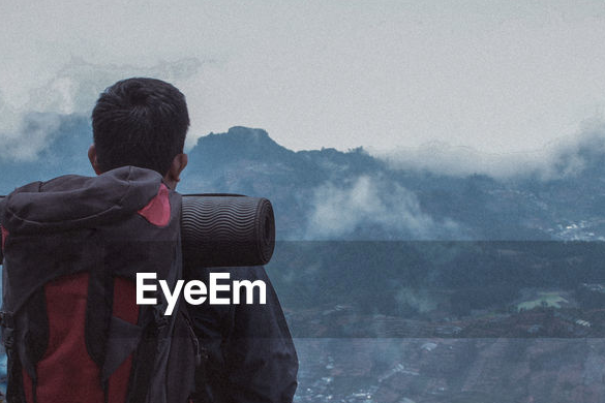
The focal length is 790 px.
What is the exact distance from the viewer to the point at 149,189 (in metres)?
1.68

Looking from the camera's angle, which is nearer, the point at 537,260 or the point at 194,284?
the point at 194,284

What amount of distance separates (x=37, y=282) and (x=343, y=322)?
2271 inches

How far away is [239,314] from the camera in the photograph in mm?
1832

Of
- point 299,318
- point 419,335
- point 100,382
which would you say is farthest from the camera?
point 419,335

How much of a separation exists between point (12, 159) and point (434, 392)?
3397 centimetres

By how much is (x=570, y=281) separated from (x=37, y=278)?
72.0 metres

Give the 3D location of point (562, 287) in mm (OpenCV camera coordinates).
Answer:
(22456, 7555, 68068)

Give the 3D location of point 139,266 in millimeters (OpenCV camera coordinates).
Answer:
(-339, 137, 1640)

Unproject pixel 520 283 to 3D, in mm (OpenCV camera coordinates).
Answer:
(18808, 7173, 67861)

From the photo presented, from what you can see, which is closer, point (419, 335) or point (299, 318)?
point (299, 318)

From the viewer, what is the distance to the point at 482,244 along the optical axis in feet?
248

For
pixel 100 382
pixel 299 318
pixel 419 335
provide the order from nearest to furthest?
pixel 100 382
pixel 299 318
pixel 419 335

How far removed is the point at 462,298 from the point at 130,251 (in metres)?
68.3

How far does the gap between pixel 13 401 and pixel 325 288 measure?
6006 cm

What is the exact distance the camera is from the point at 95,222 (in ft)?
5.27

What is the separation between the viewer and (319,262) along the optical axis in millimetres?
65266

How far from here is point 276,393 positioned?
1838 mm

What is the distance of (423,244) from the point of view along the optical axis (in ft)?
262

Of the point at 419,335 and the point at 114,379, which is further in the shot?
the point at 419,335

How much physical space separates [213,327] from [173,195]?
34 centimetres

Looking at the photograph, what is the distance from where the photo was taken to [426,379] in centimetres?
5606

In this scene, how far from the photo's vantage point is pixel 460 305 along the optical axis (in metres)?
66.5
